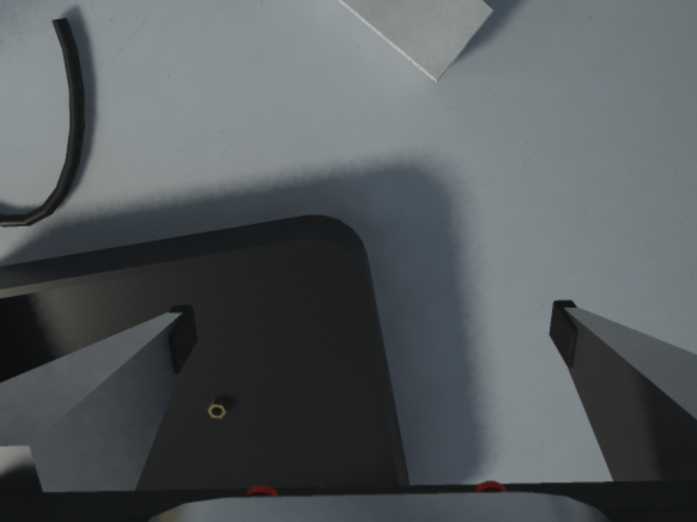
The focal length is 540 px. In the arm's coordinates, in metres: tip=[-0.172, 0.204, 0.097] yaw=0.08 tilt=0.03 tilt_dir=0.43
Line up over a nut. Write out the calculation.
Nut: pixel (214, 411)
Spot straight below the gripper: (366, 186)
Gap right in the picture ≈ -0.095 m
Gap up in the picture ≈ -0.139 m
Picture right, in the arm's axes = (cos(yaw), sin(yaw)) = (cos(0.08), sin(0.08)) = (0.997, 0.080)
Picture up, in the arm's axes = (-sin(yaw), cos(yaw)) = (-0.080, 0.997)
Move = gap right × picture right + gap up × picture up = -0.095 × (0.997, 0.080) + (-0.139) × (-0.080, 0.997) = (-0.084, -0.146) m
Target = tip + move = (-0.172, 0.204) + (-0.084, -0.146) = (-0.256, 0.058) m
Distance to move = √((-0.084)² + (-0.146)²) = 0.168 m
Lined up before the move (within 0.02 m)? 0.168 ≥ 0.02, so no
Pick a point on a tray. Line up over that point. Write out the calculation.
Tray: pixel (243, 356)
Spot straight below the gripper: (366, 186)
Gap right in the picture ≈ -0.074 m
Gap up in the picture ≈ -0.101 m
Picture right, in the arm's axes = (cos(yaw), sin(yaw)) = (cos(0.08), sin(0.08)) = (0.997, 0.080)
Picture up, in the arm's axes = (-sin(yaw), cos(yaw)) = (-0.080, 0.997)
Move = gap right × picture right + gap up × picture up = -0.074 × (0.997, 0.080) + (-0.101) × (-0.080, 0.997) = (-0.066, -0.107) m
Target = tip + move = (-0.172, 0.204) + (-0.066, -0.107) = (-0.238, 0.097) m
Distance to move = √((-0.066)² + (-0.107)²) = 0.126 m
Lined up before the move (within 0.02 m)? 0.126 ≥ 0.02, so no
